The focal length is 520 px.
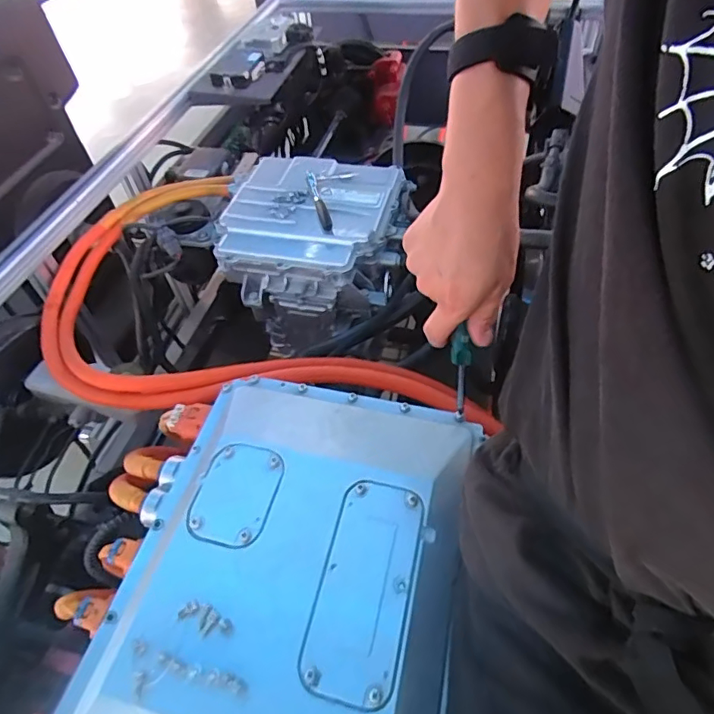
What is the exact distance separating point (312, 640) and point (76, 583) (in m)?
0.424

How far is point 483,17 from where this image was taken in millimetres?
323

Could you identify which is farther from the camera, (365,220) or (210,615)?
(365,220)

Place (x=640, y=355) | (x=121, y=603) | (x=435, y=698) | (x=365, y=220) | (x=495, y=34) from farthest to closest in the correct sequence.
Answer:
(x=365, y=220)
(x=121, y=603)
(x=435, y=698)
(x=495, y=34)
(x=640, y=355)

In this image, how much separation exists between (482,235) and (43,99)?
107.5cm

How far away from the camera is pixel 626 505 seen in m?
0.272

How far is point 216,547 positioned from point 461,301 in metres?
0.311

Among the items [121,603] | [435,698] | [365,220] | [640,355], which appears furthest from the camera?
[365,220]

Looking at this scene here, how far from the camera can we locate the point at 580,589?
1.151 ft

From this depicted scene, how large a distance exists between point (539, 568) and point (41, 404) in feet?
2.535

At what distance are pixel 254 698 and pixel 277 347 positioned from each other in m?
0.590

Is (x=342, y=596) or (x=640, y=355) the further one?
(x=342, y=596)

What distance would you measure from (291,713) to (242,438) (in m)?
0.237

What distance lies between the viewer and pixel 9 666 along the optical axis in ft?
1.855

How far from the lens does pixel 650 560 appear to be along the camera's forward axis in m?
0.289

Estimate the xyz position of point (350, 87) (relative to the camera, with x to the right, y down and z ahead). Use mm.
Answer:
(-18, -810, 1485)

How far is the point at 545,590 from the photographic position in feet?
1.159

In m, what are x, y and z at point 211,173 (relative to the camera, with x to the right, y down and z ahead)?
(-0.306, -0.387, 1.059)

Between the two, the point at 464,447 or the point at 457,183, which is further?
the point at 464,447

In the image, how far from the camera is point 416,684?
0.426 meters

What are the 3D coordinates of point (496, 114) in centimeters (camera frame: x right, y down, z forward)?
(9.0, -15.7, 32.0)

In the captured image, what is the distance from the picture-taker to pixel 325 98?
1.467m

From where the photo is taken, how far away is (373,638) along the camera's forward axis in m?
0.443
